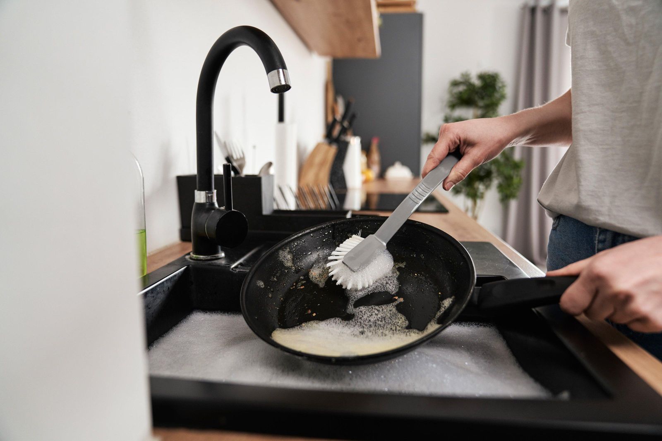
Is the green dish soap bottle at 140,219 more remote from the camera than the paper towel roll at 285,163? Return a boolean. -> False
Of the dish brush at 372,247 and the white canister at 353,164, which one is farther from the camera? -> the white canister
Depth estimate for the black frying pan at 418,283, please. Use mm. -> Depth: 546 mm.
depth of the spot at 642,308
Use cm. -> 41.0 cm.
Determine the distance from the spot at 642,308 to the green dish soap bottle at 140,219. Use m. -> Best guess: 0.548 m.
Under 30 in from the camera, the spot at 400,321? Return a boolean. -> True
